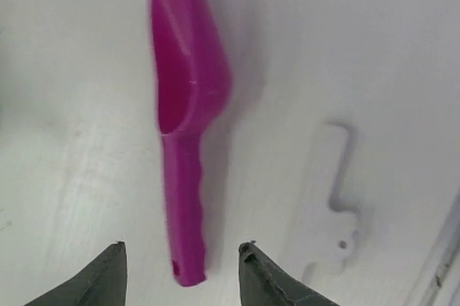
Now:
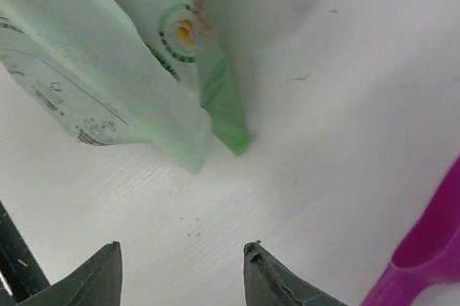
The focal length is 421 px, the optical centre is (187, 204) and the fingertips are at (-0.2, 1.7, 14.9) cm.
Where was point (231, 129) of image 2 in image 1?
out of view
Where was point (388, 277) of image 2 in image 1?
[169, 148]
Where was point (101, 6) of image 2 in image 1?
out of view
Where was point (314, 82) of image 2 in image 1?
[9, 31]
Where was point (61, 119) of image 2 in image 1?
out of view
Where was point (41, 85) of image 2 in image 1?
out of view
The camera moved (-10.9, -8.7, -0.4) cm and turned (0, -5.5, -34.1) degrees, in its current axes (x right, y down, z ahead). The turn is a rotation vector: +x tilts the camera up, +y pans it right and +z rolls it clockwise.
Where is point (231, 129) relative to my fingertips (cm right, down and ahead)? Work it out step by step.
Match in image 1: out of view, so can't triangulate
Depth ≈ 34.7 cm
Right of the camera = (x - centre x) × depth / focal length = (231 - 187) × 34.7 / 421 = 3.6 cm
Down from the camera = (y - centre y) × depth / focal length = (129 - 204) × 34.7 / 421 = -6.2 cm
Offset = (right, down, depth) - fingertips = (3.6, -6.2, 34.7) - (-0.2, 1.7, 14.9) = (3.8, -7.9, 19.8) cm
Between the fingers? no
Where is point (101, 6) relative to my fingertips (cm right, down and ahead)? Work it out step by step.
Match in image 1: out of view, so can't triangulate
Depth ≈ 22.8 cm
Right of the camera = (x - centre x) × depth / focal length = (101 - 187) × 22.8 / 421 = -4.7 cm
Down from the camera = (y - centre y) × depth / focal length = (6 - 204) × 22.8 / 421 = -10.7 cm
Offset = (right, down, depth) - fingertips = (-4.7, -10.7, 22.8) - (-0.2, 1.7, 14.9) = (-4.5, -12.4, 7.9) cm
Between the fingers? no
